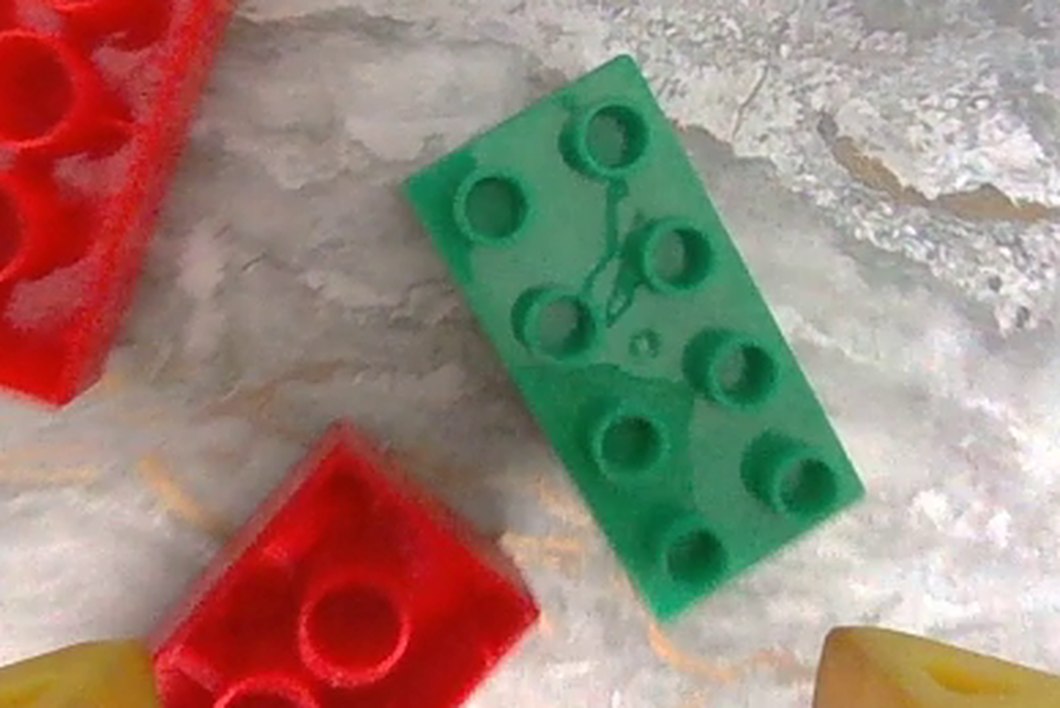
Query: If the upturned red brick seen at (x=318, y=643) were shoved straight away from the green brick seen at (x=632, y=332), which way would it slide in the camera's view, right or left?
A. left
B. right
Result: A
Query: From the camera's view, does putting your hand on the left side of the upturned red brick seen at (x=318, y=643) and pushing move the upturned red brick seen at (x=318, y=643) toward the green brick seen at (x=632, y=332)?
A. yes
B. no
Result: A
